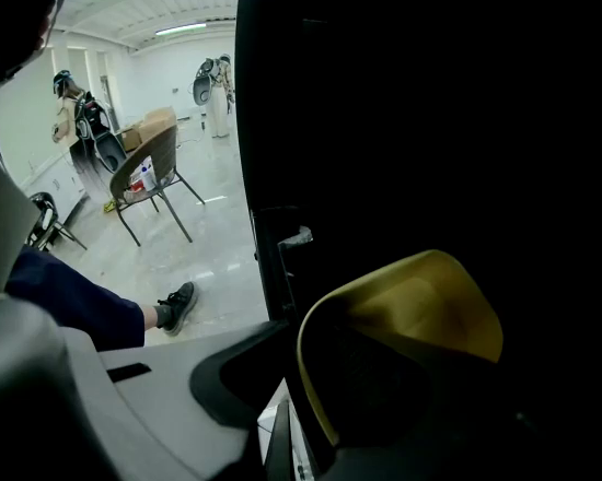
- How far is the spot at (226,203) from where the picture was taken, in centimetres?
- 130 centimetres
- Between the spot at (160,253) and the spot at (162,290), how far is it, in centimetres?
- 31 centimetres
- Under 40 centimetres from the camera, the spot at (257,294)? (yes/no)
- no
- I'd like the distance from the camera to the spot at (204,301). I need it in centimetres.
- 79 centimetres
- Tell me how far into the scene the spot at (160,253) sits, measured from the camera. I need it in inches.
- 38 inches
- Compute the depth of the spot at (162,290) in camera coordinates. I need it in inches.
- 32 inches
